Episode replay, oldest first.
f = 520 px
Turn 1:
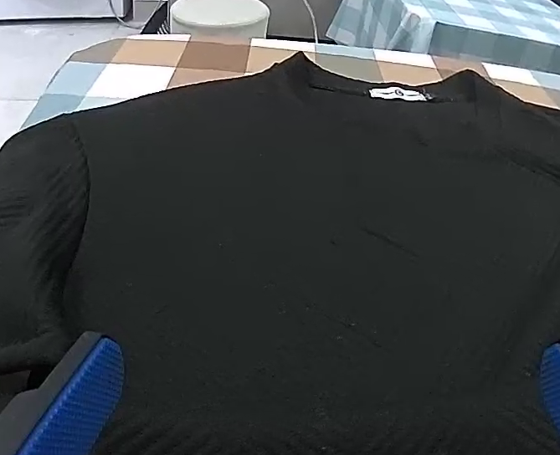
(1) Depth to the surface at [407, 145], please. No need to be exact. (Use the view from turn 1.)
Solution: 379 millimeters
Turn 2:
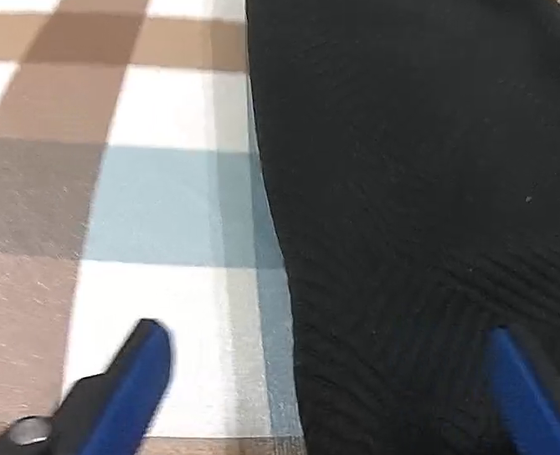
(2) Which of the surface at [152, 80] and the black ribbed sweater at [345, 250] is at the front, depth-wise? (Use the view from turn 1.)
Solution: the black ribbed sweater at [345, 250]
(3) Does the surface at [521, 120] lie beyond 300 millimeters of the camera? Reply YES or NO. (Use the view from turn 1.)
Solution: YES
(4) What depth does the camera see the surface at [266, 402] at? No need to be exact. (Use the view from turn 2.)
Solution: 167 millimeters
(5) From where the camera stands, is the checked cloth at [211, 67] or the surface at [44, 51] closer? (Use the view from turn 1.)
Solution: the checked cloth at [211, 67]
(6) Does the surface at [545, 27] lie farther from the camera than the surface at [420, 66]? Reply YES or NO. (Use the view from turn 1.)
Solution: YES
